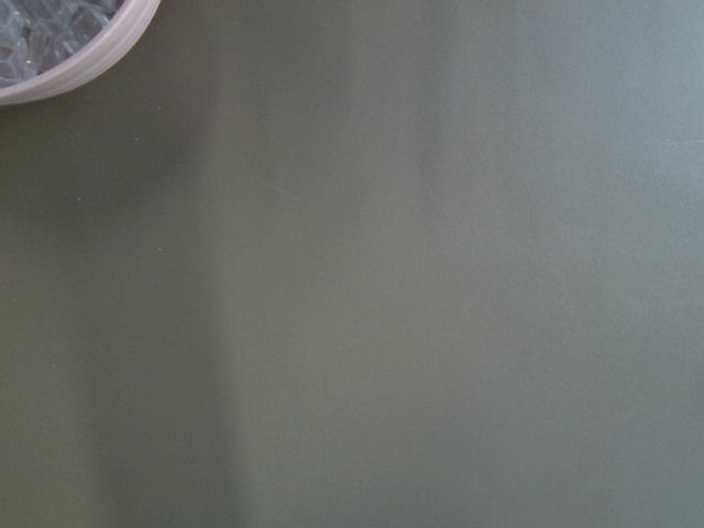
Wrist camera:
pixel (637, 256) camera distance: 358 mm
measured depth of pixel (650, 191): 354 mm
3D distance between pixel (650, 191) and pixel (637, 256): 46 mm
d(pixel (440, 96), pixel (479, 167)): 54 mm
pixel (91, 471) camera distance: 341 mm
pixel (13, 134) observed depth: 317 mm
